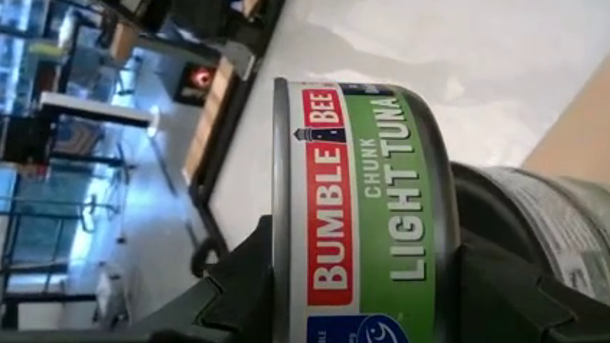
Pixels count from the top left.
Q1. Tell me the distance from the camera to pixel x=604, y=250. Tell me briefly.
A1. Depth: 13.6cm.

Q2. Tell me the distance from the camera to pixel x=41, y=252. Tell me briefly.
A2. Depth: 479.9cm.

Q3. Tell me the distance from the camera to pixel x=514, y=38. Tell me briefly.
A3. Depth: 44.0cm.

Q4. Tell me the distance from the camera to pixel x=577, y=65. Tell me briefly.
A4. Depth: 39.0cm.

